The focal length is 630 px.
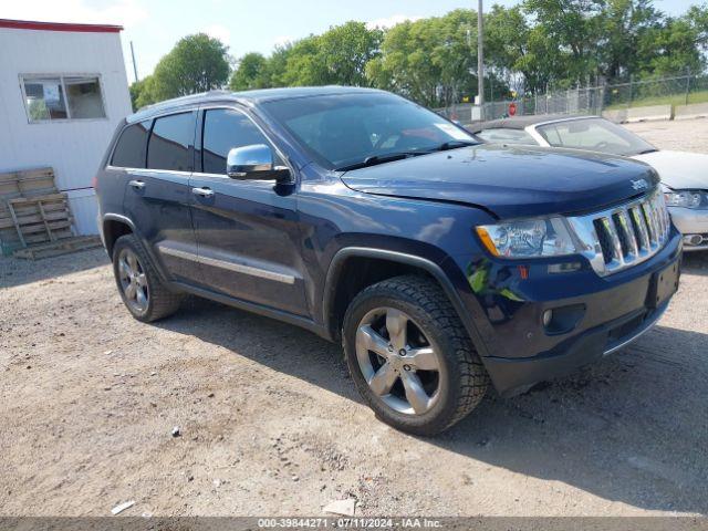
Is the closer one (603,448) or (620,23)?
(603,448)

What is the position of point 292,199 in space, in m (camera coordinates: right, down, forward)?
(-0.35, -0.38, 3.60)

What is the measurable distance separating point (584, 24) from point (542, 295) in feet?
217

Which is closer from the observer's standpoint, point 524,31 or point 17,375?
point 17,375

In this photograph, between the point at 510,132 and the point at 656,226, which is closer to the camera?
the point at 656,226

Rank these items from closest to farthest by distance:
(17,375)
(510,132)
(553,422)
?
1. (553,422)
2. (17,375)
3. (510,132)

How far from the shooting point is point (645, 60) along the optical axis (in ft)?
195

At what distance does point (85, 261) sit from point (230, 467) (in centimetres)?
710

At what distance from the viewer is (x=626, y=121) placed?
1380 inches

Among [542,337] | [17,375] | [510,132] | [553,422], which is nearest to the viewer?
[542,337]

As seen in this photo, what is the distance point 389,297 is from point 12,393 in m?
2.96

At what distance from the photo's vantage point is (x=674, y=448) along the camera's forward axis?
118 inches

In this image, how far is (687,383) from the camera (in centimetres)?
359

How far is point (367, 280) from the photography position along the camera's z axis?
3.53 meters

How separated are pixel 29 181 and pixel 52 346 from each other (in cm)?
727

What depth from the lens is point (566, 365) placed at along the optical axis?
9.29ft

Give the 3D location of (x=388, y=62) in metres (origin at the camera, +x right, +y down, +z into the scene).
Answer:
(4.16, -24.25, 75.19)

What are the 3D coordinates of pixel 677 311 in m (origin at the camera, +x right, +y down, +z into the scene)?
(2.43, 0.35, 4.73)

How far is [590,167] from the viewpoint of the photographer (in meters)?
3.19

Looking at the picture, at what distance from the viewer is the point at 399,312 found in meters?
3.13

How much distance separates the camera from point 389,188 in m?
3.15

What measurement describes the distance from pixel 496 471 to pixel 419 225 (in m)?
1.22

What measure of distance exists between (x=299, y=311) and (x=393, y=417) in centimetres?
89
